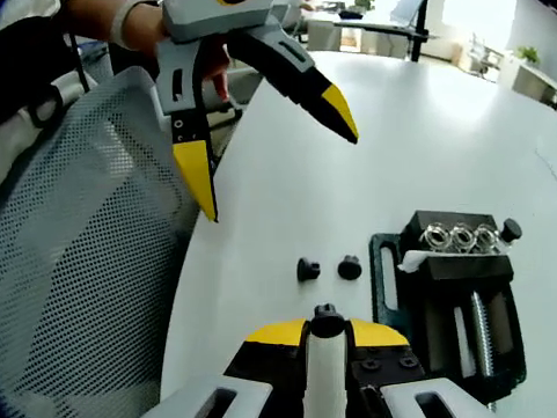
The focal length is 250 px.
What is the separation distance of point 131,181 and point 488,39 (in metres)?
5.01

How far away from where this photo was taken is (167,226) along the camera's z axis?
0.24 m

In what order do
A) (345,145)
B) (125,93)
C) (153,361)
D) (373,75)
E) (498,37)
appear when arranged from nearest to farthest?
(153,361), (125,93), (345,145), (373,75), (498,37)

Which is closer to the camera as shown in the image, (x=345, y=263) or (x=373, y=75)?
(x=345, y=263)

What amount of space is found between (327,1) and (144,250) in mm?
3864

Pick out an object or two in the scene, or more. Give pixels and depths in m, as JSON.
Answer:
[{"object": "small dark rubber stopper", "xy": [327, 317], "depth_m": 0.116}]

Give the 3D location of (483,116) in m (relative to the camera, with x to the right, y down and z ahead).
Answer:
(0.423, -0.198, 0.356)

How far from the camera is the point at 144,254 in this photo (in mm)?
213

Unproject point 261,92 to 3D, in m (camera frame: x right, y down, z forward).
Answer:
(-0.039, -0.218, 0.426)

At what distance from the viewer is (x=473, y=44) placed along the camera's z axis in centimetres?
234.9

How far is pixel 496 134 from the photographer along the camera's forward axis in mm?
308

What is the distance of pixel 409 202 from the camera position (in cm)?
22.7

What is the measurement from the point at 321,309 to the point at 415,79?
23.52 inches

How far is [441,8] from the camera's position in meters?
2.35

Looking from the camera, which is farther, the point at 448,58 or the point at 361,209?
the point at 448,58

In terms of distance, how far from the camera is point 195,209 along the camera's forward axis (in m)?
0.27

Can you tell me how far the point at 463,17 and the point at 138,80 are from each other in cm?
481.6

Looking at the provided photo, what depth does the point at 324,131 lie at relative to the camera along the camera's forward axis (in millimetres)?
320
